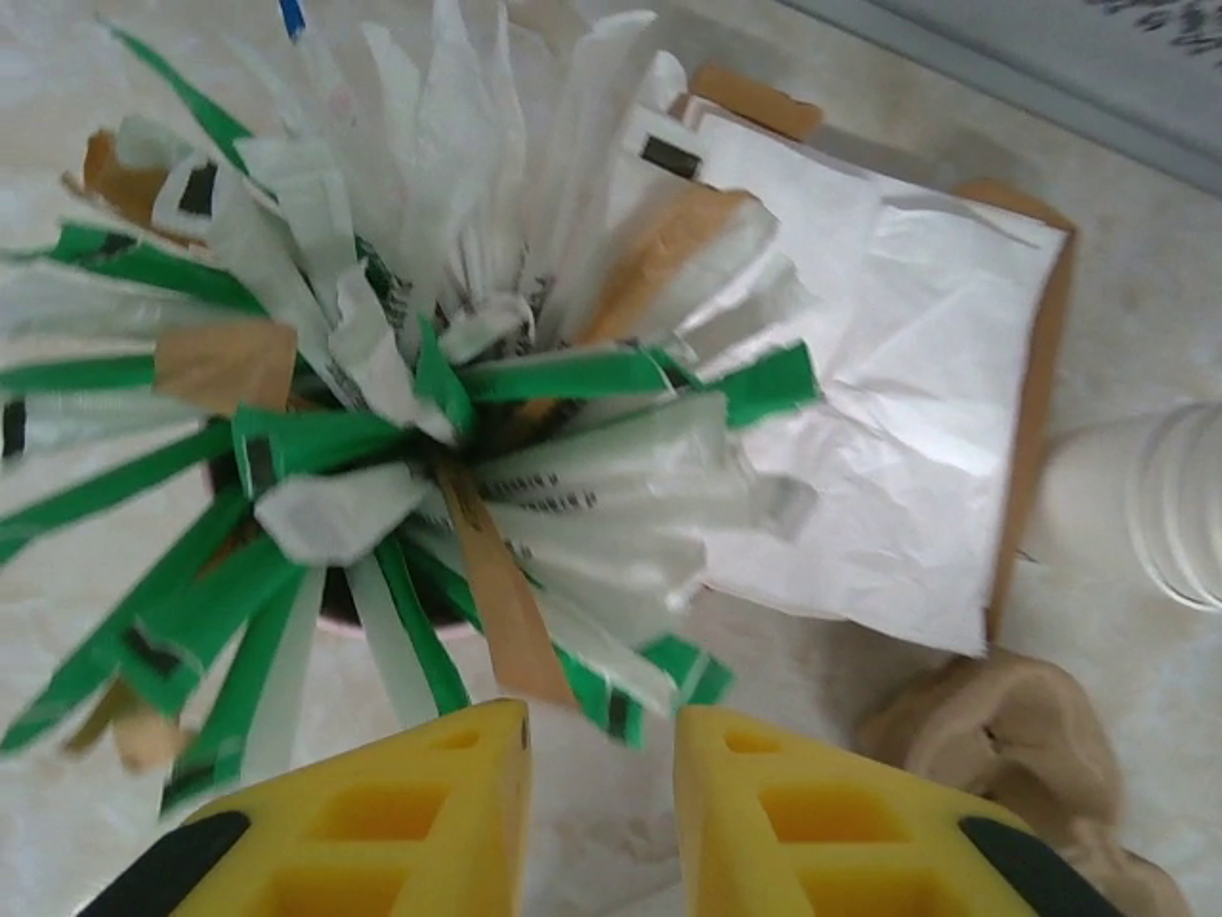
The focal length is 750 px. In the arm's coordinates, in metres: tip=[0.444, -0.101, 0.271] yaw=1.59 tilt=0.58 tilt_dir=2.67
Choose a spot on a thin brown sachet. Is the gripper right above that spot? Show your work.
Thin brown sachet: at (527, 669)
Spot straight below the gripper: (536, 671)
Error right in the picture ≈ -0.002 m
Error up in the picture ≈ 0.001 m
Picture right, in the arm's axes = (cos(yaw), sin(yaw)) = (cos(1.59), sin(1.59)) = (-0.019, 1.000)
Picture up, in the arm's axes = (-sin(yaw), cos(yaw)) = (-1.000, -0.019)
Move = error right · picture right + error up · picture up = -0.002 · (-0.019, 1.000) + 0.001 · (-1.000, -0.019) = (-0.001, -0.002) m
Goal = tip + move = (0.444, -0.101) + (-0.001, -0.002) = (0.443, -0.103) m
Length of the move = √((-0.001)² + (-0.002)²) = 0.002 m
Lined up (within 0.02 m)? 0.002 < 0.02, so yes
